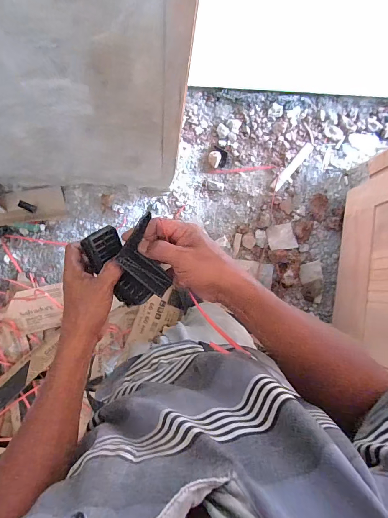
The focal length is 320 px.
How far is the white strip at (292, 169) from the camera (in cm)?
139.6
